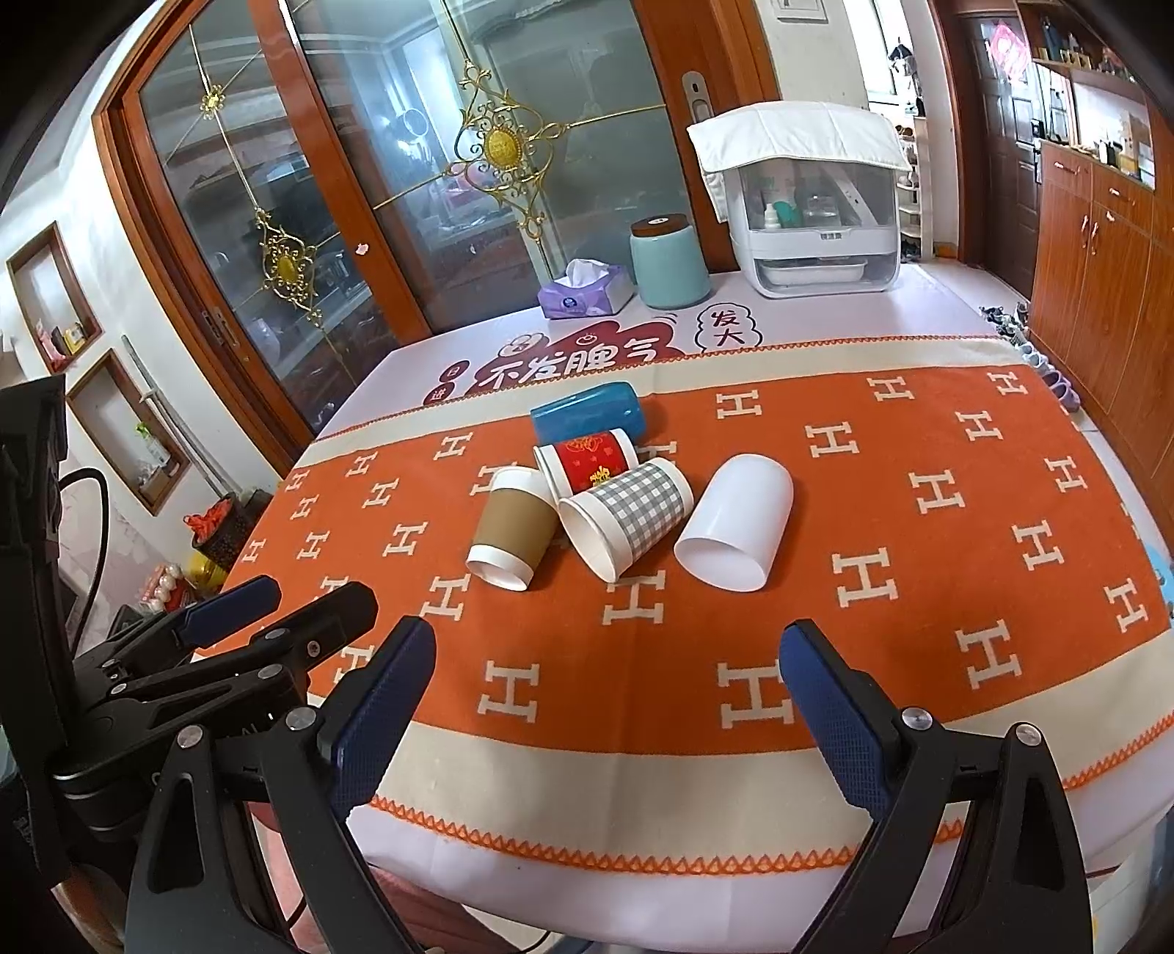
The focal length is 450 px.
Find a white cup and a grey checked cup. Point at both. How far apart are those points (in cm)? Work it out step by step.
White cup: at (737, 521), depth ≈ 28.9 cm
Grey checked cup: at (627, 514), depth ≈ 31.8 cm
Difference in the image plane ≈ 7.2 cm
Depth difference = 31.8 − 28.9 = 2.9 cm
Total distance = √(difference in the image plane² + depth difference²) = √(7.2² + 2.9²) = 7.8 cm
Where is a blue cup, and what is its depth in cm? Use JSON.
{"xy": [591, 414], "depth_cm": 42.2}
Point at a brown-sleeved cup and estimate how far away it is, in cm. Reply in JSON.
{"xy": [513, 528], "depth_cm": 34.7}
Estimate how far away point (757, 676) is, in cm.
26.9
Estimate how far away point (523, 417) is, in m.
0.55
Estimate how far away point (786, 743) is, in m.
0.23
